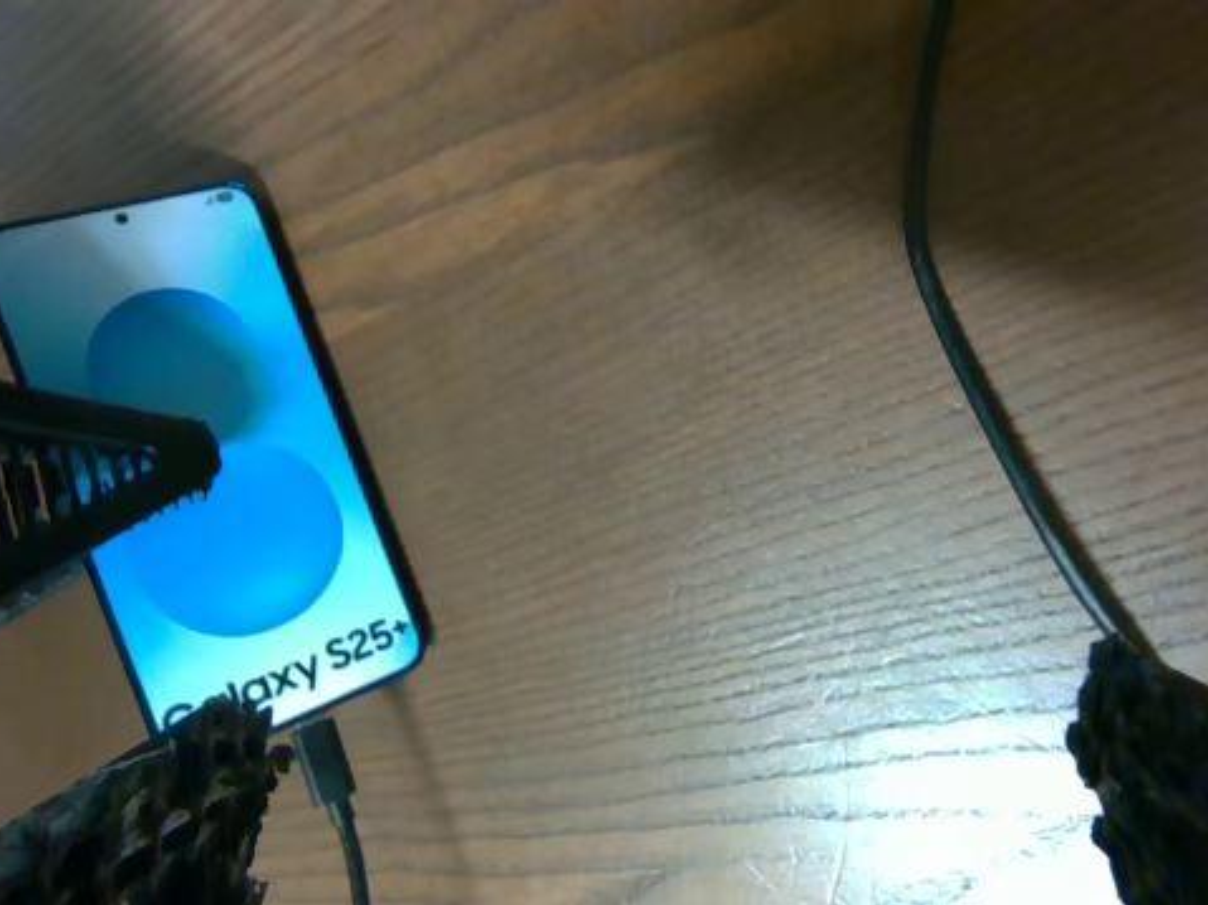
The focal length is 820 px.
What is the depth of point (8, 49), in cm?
28.8
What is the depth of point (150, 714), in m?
0.216
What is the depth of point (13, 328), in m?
0.215
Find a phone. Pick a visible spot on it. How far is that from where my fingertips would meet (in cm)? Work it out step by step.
Where the fingertips would meet: pixel (636, 750), depth ≈ 9.5 cm
Phone: pixel (145, 291), depth ≈ 23.1 cm
Ahead = object depth - fingertip depth = 23.1 - 9.5 = 13.6 cm
Right of the fingertips ≈ -14.0 cm
Down from the fingertips ≈ -8.0 cm
Straight-line distance = √(ahead² + right² + down²) = √(13.6² + (-14.0)² + (-8.0)²) = 21.1 cm
